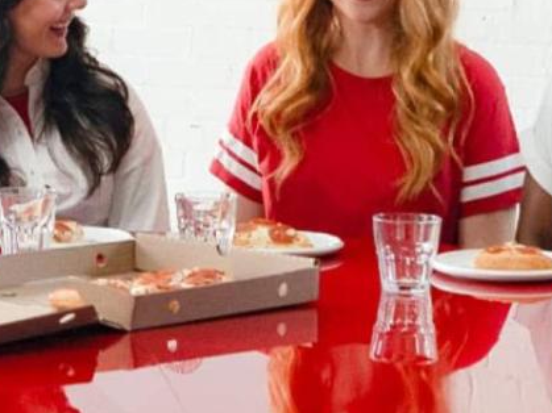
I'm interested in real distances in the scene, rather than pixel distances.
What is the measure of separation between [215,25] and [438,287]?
2.52 meters

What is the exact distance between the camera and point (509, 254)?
9.01 feet

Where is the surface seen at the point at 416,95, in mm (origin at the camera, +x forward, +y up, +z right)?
(3374, 175, 221)

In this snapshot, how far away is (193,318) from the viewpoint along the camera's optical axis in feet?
7.92

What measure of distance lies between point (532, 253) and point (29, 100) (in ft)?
3.35

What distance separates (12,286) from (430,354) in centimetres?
56

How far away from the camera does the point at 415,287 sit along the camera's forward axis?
255 cm

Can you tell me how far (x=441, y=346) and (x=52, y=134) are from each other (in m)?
1.26

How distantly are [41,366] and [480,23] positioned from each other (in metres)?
2.80

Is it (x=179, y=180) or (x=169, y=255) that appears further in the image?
(x=179, y=180)

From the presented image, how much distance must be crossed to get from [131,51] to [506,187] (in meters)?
1.98

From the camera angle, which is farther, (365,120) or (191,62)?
(191,62)

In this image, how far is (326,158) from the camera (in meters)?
3.40

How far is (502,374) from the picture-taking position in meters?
2.17

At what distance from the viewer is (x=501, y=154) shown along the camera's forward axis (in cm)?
343

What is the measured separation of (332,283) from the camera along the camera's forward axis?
2702mm

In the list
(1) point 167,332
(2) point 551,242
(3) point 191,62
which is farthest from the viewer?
(3) point 191,62

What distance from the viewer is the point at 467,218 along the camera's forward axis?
11.2ft

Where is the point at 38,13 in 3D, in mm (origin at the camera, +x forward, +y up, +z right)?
(3413, 311, -382)

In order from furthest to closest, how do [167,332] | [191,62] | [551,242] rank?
[191,62] > [551,242] > [167,332]

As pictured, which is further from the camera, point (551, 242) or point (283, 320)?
point (551, 242)

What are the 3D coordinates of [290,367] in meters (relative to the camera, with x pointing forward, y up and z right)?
(2.19, -0.16, 0.01)

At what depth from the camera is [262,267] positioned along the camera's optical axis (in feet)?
8.21
